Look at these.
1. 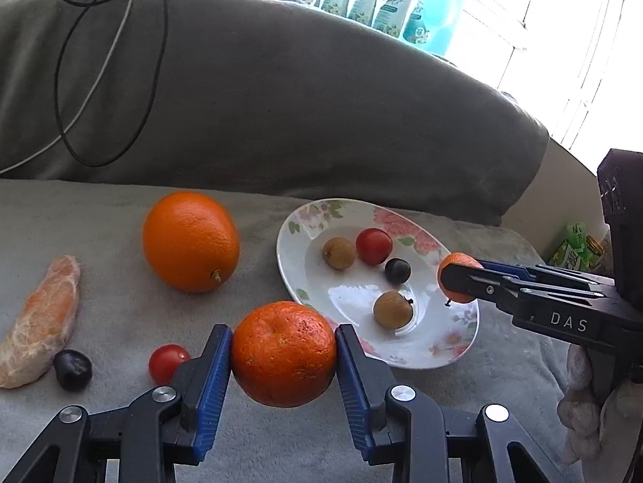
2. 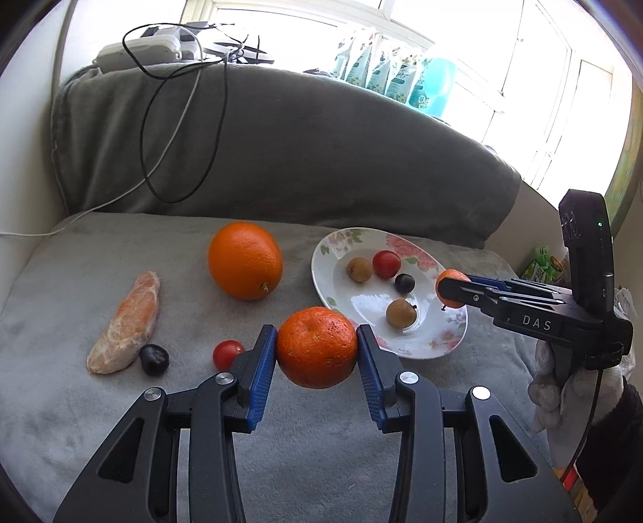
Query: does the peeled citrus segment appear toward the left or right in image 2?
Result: Left
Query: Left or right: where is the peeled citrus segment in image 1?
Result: Left
